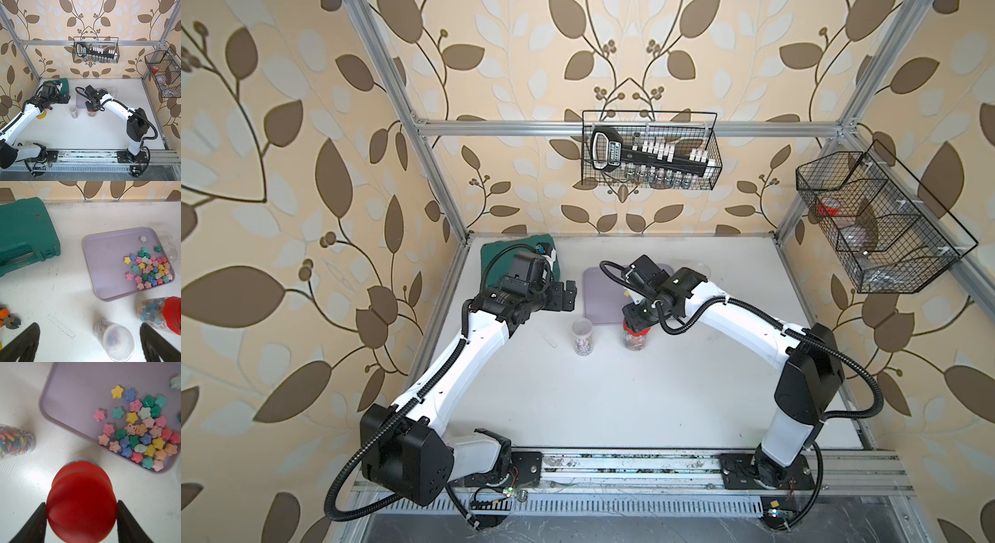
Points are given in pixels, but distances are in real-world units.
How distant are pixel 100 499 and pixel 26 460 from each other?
204 mm

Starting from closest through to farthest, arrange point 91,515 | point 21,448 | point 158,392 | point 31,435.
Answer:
point 91,515 → point 21,448 → point 31,435 → point 158,392

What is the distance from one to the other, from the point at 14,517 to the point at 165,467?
1.187 ft

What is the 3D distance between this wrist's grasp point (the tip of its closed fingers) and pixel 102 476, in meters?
0.038

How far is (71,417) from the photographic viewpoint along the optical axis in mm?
218

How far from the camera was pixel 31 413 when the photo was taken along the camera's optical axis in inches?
8.28

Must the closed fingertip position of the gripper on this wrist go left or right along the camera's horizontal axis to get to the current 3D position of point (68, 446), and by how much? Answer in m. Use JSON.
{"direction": "left", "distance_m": 0.039}

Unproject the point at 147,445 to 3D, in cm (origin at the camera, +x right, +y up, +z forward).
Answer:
(11.9, 1.4, 23.1)

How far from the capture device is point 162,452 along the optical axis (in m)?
0.229

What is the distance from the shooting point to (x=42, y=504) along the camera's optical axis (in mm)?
86

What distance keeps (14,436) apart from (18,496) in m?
0.151

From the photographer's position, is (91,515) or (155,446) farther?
(155,446)

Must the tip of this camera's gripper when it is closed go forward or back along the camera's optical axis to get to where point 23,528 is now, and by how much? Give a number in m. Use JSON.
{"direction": "back", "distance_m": 0.033}

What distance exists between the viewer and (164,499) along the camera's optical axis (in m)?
0.254

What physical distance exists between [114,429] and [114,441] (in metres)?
0.024

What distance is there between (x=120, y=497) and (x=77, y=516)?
0.182 m

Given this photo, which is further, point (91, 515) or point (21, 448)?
point (21, 448)

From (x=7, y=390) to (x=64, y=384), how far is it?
0.129 meters

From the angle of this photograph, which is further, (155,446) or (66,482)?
(155,446)

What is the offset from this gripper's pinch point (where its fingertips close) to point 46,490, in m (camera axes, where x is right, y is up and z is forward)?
(-0.092, -0.035, 0.133)

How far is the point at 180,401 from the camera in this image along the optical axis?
0.235 m

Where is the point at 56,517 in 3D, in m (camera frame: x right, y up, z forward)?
(-0.030, -0.053, 0.086)

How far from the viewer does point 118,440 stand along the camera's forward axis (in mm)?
228

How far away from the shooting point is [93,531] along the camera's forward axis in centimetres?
8.9

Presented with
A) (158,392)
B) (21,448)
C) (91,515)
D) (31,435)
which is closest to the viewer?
(91,515)

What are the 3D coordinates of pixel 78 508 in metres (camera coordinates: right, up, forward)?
(-0.011, -0.044, 0.087)

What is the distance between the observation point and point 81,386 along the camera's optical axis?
21.4 centimetres
